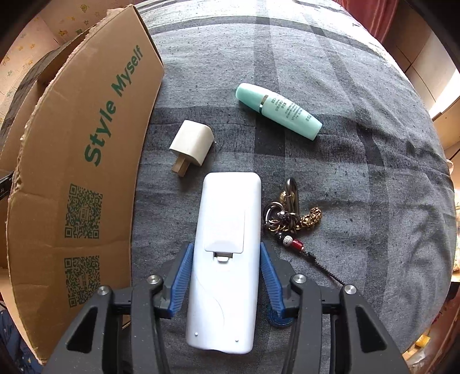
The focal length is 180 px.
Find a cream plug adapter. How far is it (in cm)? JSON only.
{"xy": [193, 142], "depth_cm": 13.0}
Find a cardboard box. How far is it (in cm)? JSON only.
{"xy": [75, 184], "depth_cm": 7.6}
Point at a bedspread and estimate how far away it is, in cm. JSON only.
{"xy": [359, 173], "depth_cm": 13.2}
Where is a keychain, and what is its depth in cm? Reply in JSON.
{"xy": [290, 213], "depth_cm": 12.9}
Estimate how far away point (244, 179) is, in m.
0.122
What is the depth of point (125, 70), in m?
0.101
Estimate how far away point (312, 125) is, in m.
0.130
